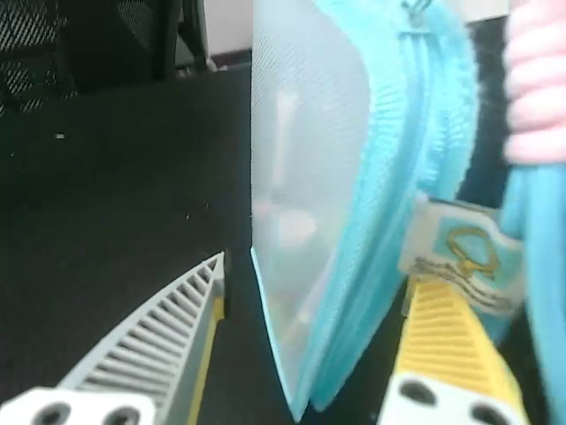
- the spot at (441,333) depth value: 3.9 inches
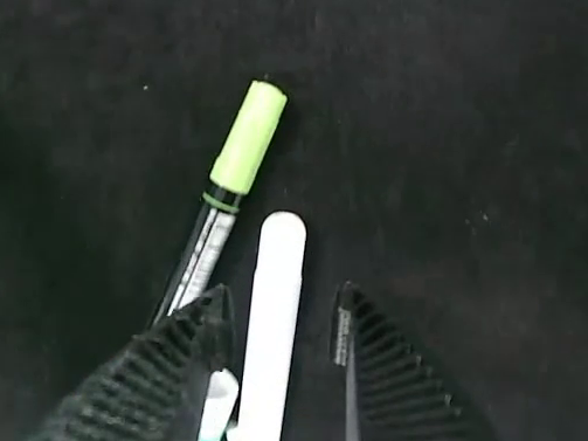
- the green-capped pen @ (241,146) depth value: 5.1 inches
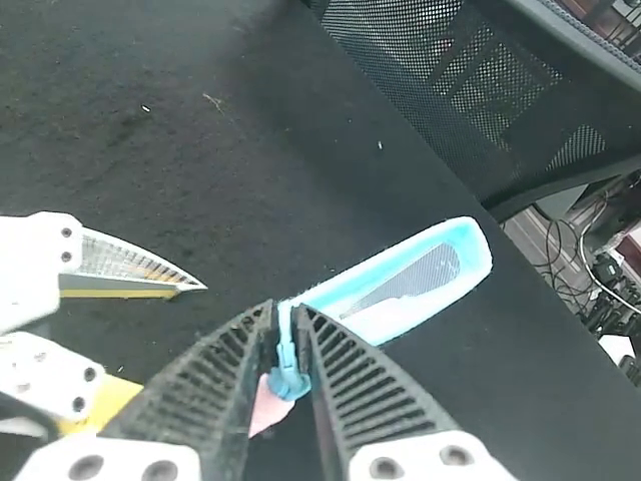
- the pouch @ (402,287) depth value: 6.8 inches
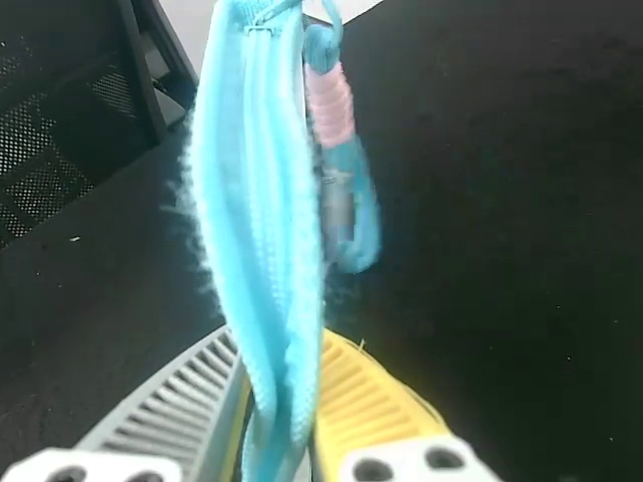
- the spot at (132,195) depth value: 17.1 inches
